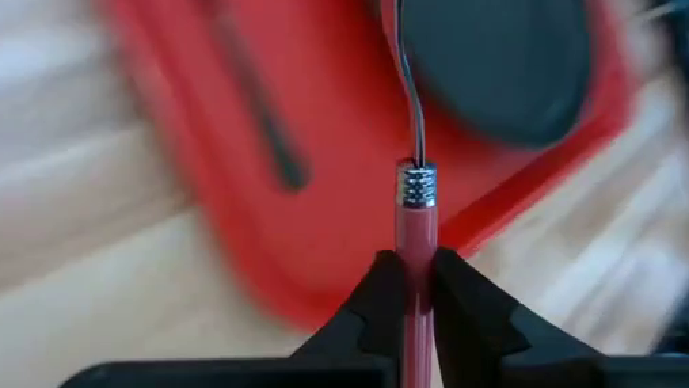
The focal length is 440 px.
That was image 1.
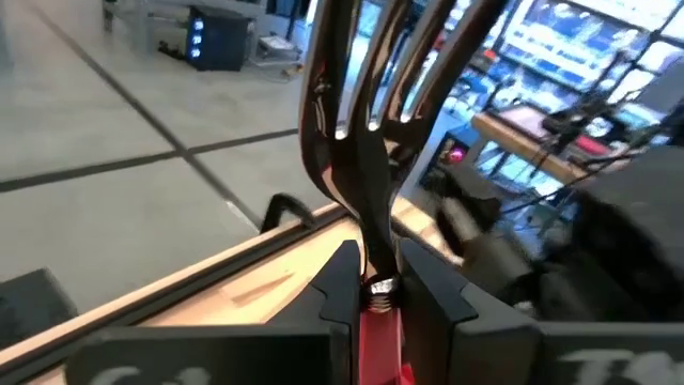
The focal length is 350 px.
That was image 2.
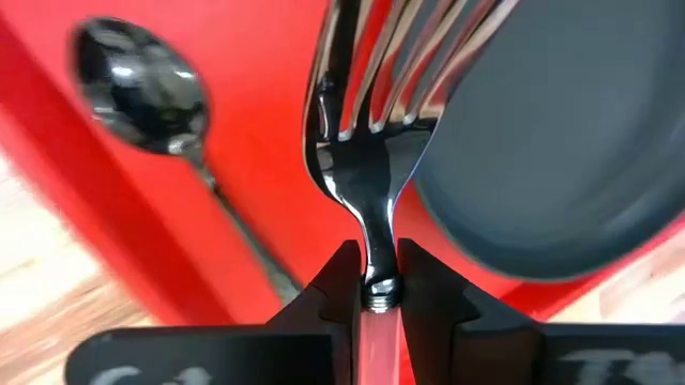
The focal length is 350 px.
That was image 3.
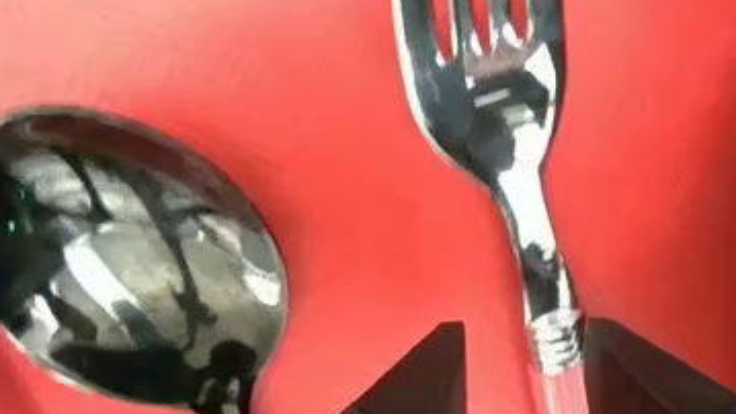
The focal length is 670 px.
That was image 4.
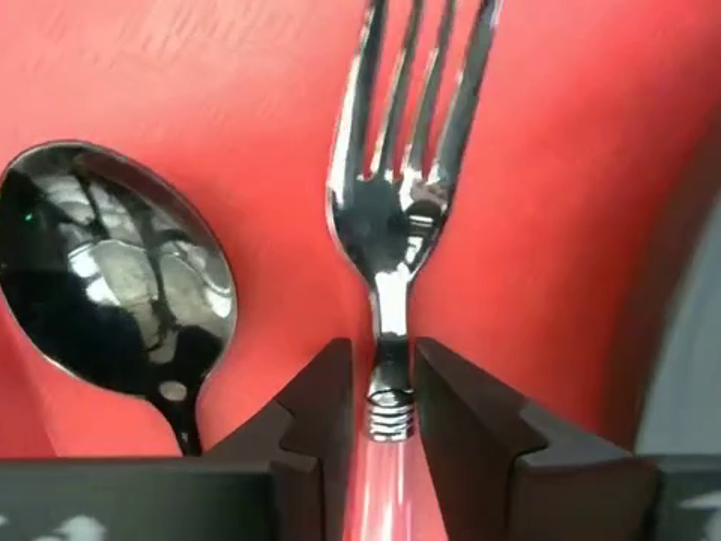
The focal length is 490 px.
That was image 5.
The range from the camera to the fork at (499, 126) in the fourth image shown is 10.7 cm.
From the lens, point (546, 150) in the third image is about 20.0 cm away.
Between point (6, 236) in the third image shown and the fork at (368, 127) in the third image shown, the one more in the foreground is the fork at (368, 127) in the third image shown.
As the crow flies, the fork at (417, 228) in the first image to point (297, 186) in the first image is 14.8 cm.
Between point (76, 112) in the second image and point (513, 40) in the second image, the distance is 404.1 cm.
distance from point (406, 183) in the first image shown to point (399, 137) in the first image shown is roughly 19.0 cm
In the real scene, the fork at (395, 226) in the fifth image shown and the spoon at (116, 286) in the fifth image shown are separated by 5.3 cm, point to point.
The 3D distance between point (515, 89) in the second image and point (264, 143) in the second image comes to 281.1 cm.
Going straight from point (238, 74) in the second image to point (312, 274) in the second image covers 335.1 cm.
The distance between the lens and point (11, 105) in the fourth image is 10.2 cm.
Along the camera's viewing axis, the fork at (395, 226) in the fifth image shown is 9.7 cm out.
